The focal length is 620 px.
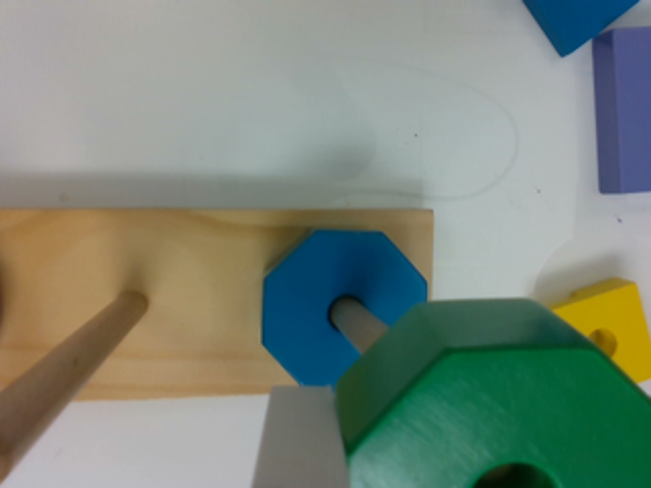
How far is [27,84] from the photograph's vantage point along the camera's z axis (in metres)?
0.29

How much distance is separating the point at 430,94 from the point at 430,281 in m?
0.09

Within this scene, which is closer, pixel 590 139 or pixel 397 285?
pixel 397 285

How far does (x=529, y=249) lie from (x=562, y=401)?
213mm

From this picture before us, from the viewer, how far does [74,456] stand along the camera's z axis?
308mm

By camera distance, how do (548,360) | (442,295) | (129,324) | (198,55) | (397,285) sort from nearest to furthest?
(548,360), (129,324), (397,285), (198,55), (442,295)

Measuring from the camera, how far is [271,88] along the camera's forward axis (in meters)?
0.30

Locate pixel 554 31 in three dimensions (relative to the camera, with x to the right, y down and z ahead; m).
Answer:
(0.112, -0.104, 0.310)

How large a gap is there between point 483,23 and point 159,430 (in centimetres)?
25.8

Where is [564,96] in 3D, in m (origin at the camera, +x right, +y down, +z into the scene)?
(0.121, -0.075, 0.321)

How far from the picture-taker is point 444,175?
0.32 m

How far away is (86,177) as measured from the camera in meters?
0.30

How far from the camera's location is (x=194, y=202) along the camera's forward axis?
30.4cm

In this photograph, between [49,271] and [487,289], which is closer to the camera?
[49,271]

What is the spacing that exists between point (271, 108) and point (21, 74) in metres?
0.12

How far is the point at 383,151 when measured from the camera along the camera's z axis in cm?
31.2

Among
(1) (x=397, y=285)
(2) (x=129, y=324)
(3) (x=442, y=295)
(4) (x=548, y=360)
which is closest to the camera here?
(4) (x=548, y=360)

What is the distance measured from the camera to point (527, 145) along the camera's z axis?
1.052 ft

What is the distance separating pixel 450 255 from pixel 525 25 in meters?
0.12

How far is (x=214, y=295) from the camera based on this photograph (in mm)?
295

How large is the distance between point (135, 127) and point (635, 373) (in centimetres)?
27.7

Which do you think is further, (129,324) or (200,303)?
(200,303)

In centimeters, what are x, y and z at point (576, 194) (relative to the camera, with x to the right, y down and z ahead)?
(13.0, -2.5, 32.6)
